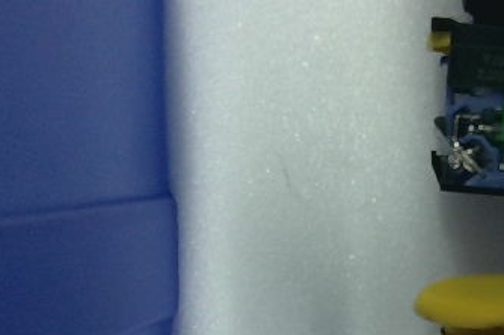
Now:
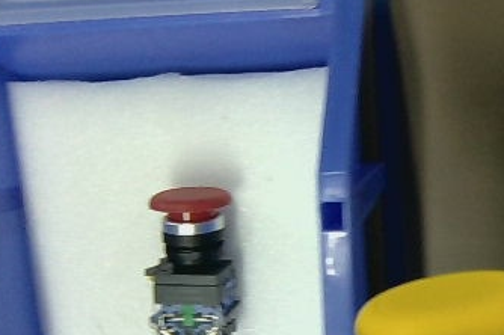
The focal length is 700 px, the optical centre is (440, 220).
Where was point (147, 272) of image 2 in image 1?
[432, 24]
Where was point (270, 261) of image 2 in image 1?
out of view
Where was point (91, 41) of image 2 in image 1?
out of view
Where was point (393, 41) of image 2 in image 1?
out of view
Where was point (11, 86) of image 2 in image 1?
out of view
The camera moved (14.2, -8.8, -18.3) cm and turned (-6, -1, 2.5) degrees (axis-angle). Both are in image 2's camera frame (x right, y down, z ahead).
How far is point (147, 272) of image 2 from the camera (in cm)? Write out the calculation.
Match in image 1: (432, 24)
Lens distortion: small
Corrected for the turn = (432, 24) rotated by (6, 1, -2.5) degrees = (434, -57)
Disparity in y = -57 - 272 = -329 px
Pixels from centre = -57 - 220 = -277 px
Depth = (focal length · move down - pixels from centre · move ahead) / disparity = (700 · (-8.8) - (-277) · (-18.3)) / (-329) = (-6160 - 5069.1) / (-329) = -11229.1 / (-329) = 34.1 cm
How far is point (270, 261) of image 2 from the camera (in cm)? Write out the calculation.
Match in image 1: out of view, so can't triangulate
Depth ≈ 36.6 cm
